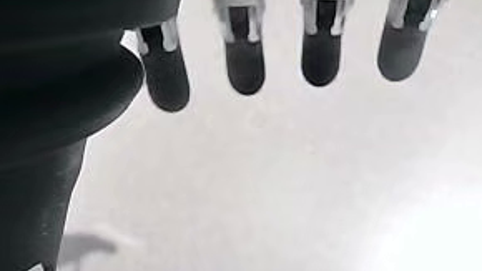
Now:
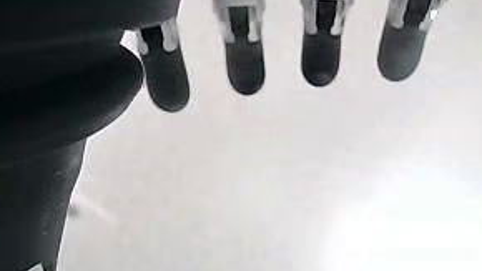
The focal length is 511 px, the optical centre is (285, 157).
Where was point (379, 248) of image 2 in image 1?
[420, 254]
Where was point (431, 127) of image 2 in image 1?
[463, 122]
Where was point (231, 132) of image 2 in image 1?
[256, 144]
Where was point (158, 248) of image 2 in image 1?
[190, 269]
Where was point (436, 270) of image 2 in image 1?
out of view
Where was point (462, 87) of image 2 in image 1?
out of view
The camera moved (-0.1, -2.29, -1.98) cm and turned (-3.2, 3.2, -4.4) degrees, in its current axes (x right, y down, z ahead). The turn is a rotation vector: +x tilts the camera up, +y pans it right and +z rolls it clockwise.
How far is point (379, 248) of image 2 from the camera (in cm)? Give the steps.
Match in image 1: (420, 254)
Lens distortion: small
With the camera's turn undone = (420, 254) rotated by (3.2, -3.2, 4.4) degrees = (382, 232)
Disparity in y = 232 − 248 = -16 px
Pixels from centre = 232 − 157 = 75 px
Depth = (focal length × move down − pixels from centre × move ahead) / disparity = (511 × (-2.29) − 75 × (-1.98)) / (-16) = (-1170.19 − (-148.5)) / (-16) = -1021.69 / (-16) = 63.9 cm
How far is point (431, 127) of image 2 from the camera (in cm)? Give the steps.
Match in image 1: (463, 122)
Lens distortion: small
With the camera's turn undone = (463, 122) rotated by (3.2, -3.2, 4.4) degrees = (436, 107)
Disparity in y = 107 − 127 = -20 px
Pixels from centre = 107 − 157 = -50 px
Depth = (focal length × move down − pixels from centre × move ahead) / disparity = (511 × (-2.29) − (-50) × (-1.98)) / (-20) = (-1170.19 − 99) / (-20) = -1269.19 / (-20) = 63.5 cm
